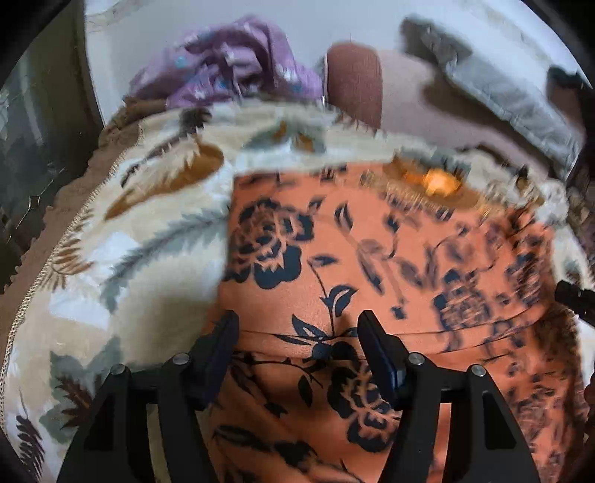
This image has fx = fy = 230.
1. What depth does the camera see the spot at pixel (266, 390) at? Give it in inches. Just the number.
4.8
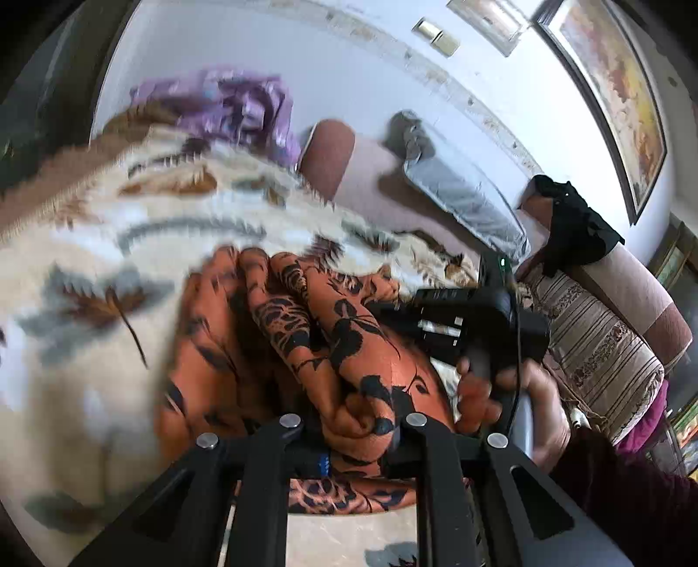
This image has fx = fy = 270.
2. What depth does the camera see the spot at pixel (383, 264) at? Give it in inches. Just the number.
20.9
